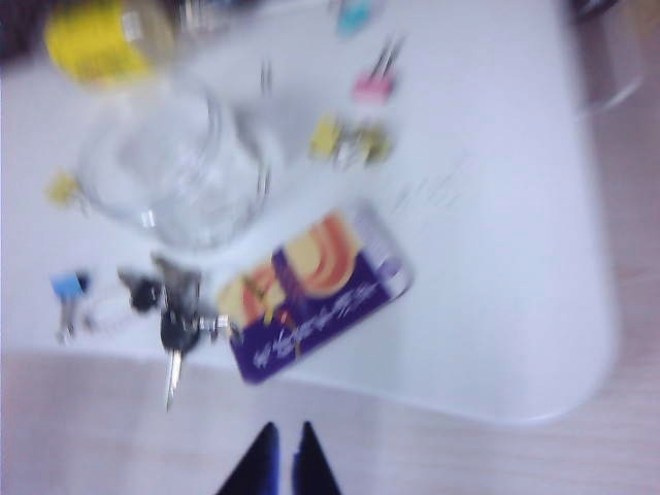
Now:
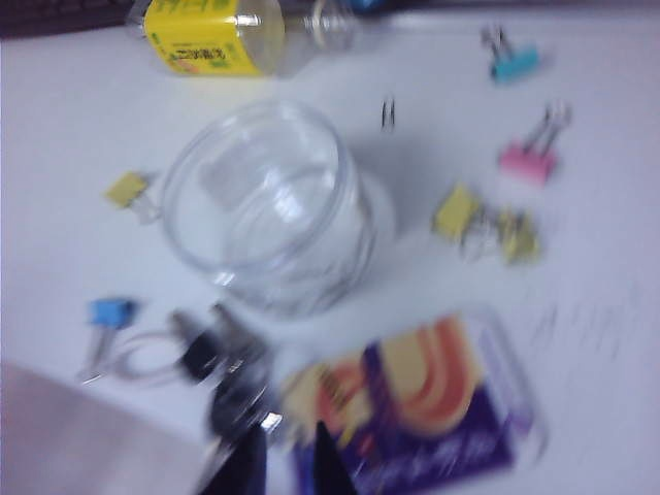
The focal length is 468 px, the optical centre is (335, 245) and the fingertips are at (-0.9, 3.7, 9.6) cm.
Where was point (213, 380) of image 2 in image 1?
[161, 309]
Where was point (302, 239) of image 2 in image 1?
[194, 171]
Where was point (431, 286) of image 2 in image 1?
[316, 196]
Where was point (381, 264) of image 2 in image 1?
[277, 192]
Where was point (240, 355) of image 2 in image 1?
[178, 285]
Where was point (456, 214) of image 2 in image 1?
[324, 138]
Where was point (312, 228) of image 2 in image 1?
[200, 163]
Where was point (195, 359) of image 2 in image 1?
[140, 296]
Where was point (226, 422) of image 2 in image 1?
[174, 336]
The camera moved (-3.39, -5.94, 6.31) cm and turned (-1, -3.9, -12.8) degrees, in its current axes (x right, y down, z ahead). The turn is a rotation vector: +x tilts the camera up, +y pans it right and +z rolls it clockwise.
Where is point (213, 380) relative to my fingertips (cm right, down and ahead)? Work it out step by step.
Same point in image 1: (161, 309)
Lens distortion: small
Without the rotation = (161, 309) rotated by (1, 3.9, 12.8) degrees = (188, 264)
Parallax in y = 264 − 380 = -116 px
Pixels from centre = 264 − 245 = 19 px
Depth = (focal length × move down − pixels from centre × move ahead) ÷ parallax = (468 × (-5.94) − 19 × 6.31) ÷ (-116) = (-2779.92 − 119.89) ÷ (-116) = -2899.81 ÷ (-116) = 25.0 cm
Right of the camera = (x − centre x) × depth ÷ focal length = (213 − 335) × 25.0 ÷ 468 = -6.5 cm
Down from the camera = (y − centre y) × depth ÷ focal length = (380 − 245) × 25.0 ÷ 468 = 7.2 cm
From the fingertips = (right, down, depth) − fingertips = (-6.5, 7.2, 25.0) − (-0.9, 3.7, 9.6) = (-5.6, 3.5, 15.4) cm
Between the fingers? no
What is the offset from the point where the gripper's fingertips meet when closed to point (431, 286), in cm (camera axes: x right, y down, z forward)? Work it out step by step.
Same point in image 1: (316, 196)
Lens distortion: small
Without the rotation = (316, 196) rotated by (1, 3.9, 12.8) degrees = (360, 188)
Parallax in y = 188 − 286 = -98 px
Pixels from centre = 188 − 245 = -57 px
Depth = (focal length × move down − pixels from centre × move ahead) ÷ parallax = (468 × (-5.94) − (-57) × 6.31) ÷ (-98) = (-2779.92 − (-359.67)) ÷ (-98) = -2420.25 ÷ (-98) = 24.7 cm
Right of the camera = (x − centre x) × depth ÷ focal length = (431 − 335) × 24.7 ÷ 468 = 5.1 cm
Down from the camera = (y − centre y) × depth ÷ focal length = (286 − 245) × 24.7 ÷ 468 = 2.2 cm
From the fingertips = (right, down, depth) − fingertips = (5.1, 2.2, 24.7) − (-0.9, 3.7, 9.6) = (6.0, -1.5, 15.1) cm
Between the fingers? no
